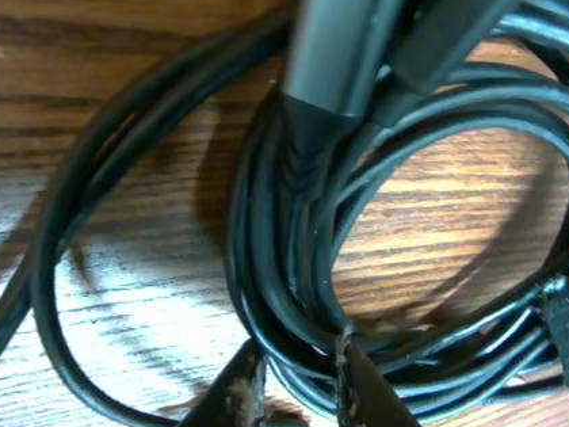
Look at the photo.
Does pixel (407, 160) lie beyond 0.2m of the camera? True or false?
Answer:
false
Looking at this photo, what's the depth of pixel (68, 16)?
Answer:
Looks like 6cm.
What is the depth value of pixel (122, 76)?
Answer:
About 7cm.
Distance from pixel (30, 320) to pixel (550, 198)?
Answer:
Best guess: 13cm.
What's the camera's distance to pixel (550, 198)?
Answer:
Roughly 12cm.
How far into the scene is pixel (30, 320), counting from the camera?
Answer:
Roughly 9cm from the viewpoint.
